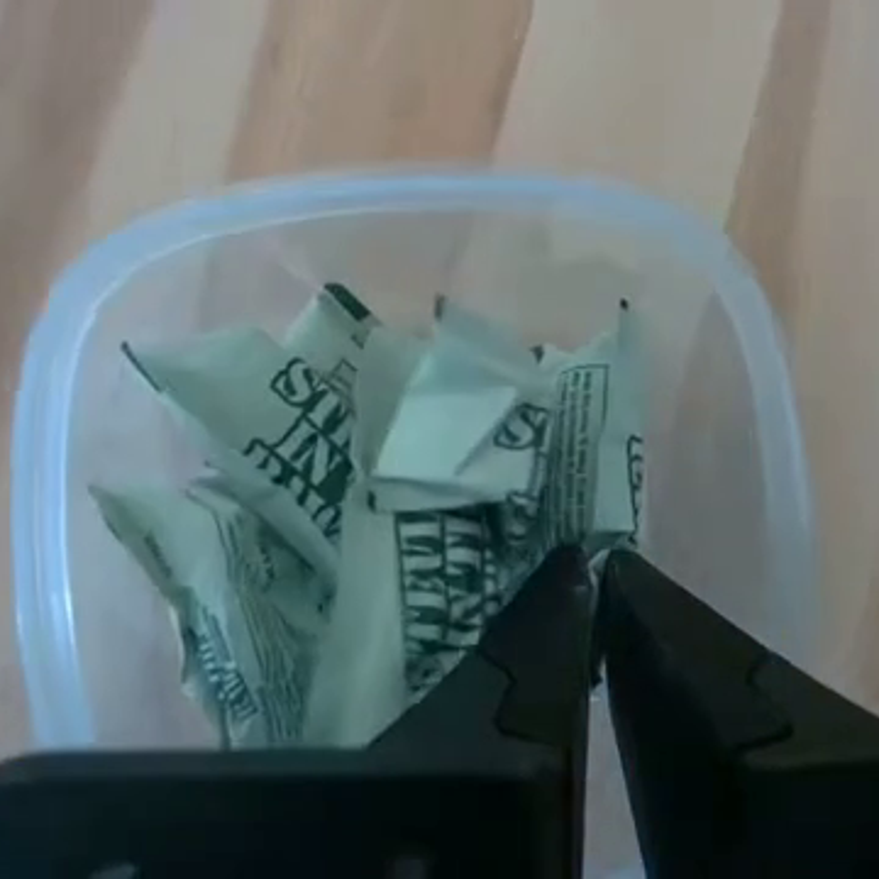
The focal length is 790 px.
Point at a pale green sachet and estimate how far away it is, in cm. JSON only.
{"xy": [194, 565], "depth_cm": 11.0}
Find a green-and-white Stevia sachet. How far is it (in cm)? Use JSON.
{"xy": [325, 338], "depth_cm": 11.8}
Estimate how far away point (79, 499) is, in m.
0.133
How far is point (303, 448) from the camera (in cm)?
11.3
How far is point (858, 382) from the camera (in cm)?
14.5
